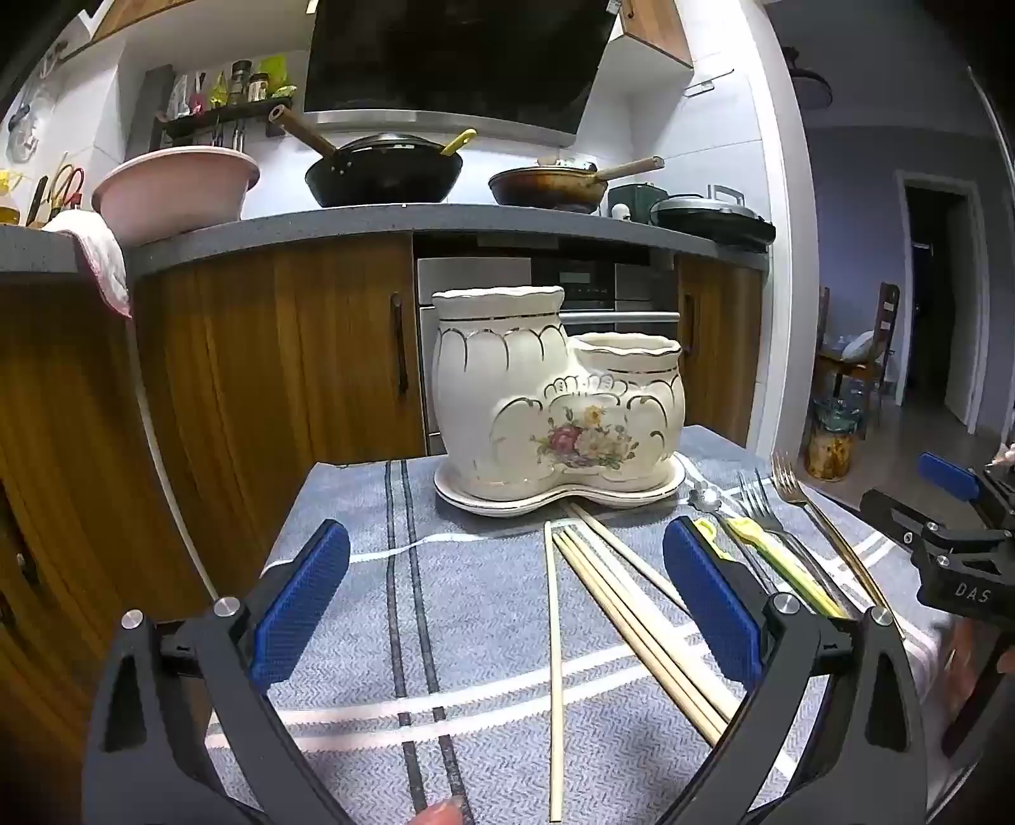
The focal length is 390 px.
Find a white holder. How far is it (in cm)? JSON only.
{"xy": [552, 394], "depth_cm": 22.8}
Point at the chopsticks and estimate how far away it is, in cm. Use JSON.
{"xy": [609, 597], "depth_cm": 18.7}
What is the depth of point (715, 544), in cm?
21.9
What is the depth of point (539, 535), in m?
0.250
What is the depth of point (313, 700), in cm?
12.2
